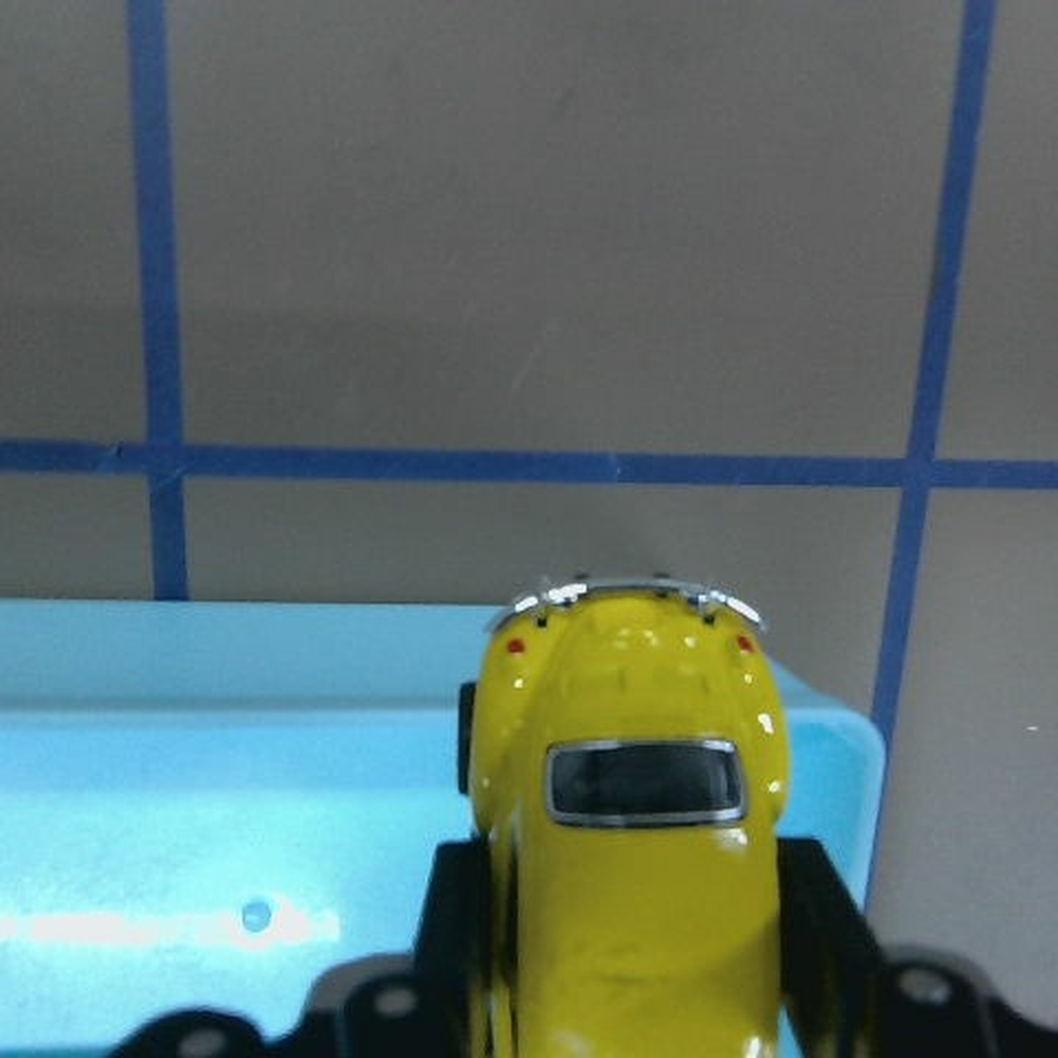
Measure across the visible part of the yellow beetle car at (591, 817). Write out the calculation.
Actual size: about 4.3 cm
Edge pixels: (474, 817), (779, 817)
Size in the image = 779 - 474 = 305 px
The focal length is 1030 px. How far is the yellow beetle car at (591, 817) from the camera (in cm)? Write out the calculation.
Depth = focal length * actual size / size in the image = 1030 * 4.3 / 305 = 14.5 cm
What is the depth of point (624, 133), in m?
0.301
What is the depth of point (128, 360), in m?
0.297
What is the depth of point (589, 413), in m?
0.320
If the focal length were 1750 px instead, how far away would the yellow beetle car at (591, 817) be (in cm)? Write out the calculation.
Depth = focal length * actual size / size in the image = 1750 * 4.3 / 305 = 24.7 cm
